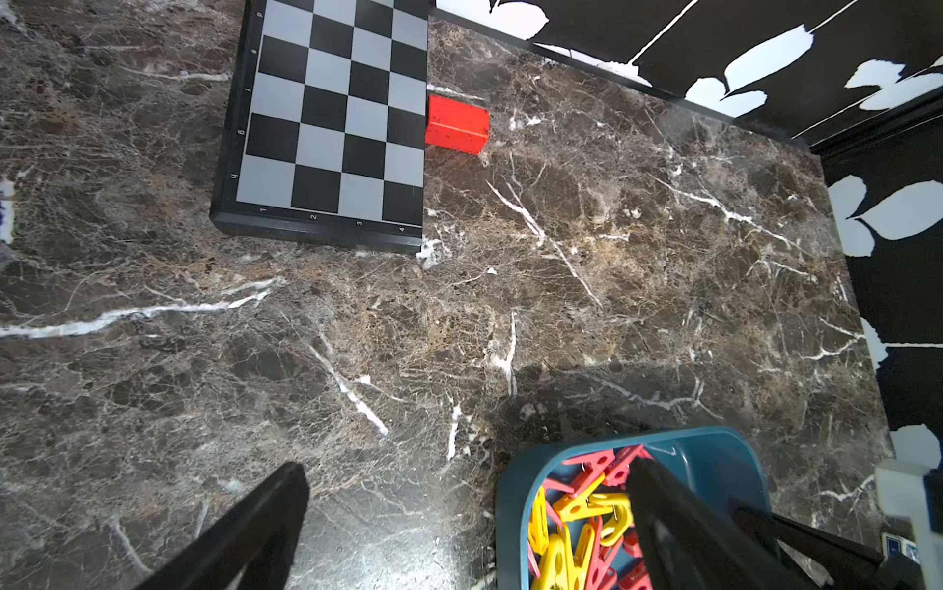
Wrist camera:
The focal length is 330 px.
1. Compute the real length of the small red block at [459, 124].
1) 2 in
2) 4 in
1)
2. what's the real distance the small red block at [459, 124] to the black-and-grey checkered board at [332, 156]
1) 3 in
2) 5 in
2)
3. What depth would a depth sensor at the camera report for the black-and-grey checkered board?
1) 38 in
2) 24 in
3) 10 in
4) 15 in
3)
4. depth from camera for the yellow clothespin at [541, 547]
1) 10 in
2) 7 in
1)
